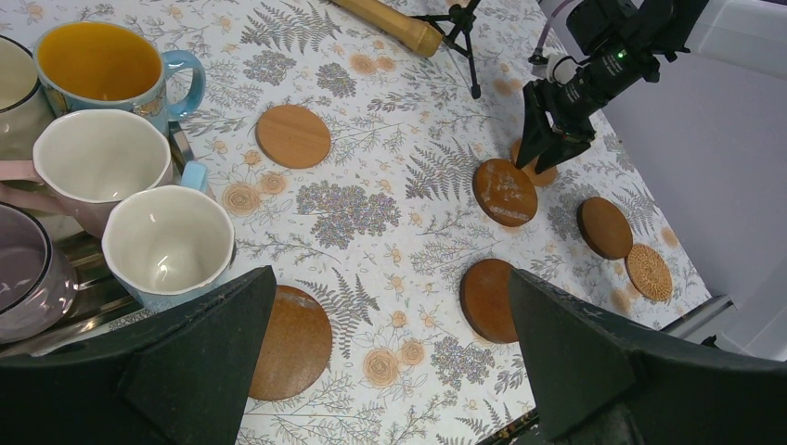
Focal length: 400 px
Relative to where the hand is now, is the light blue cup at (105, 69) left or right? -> left
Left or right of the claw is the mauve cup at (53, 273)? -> left
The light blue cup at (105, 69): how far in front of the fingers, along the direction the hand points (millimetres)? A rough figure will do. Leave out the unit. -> 255
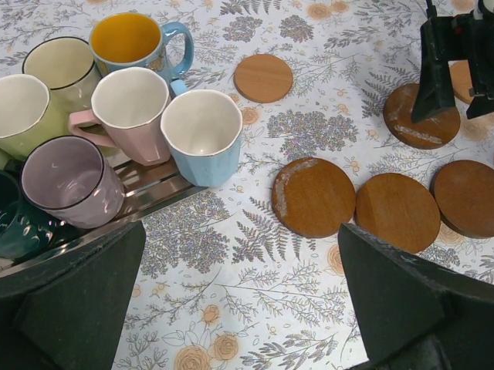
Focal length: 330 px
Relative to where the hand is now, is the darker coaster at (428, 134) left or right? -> right
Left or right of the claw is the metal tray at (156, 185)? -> left
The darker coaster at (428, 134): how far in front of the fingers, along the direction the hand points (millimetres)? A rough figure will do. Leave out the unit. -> 279
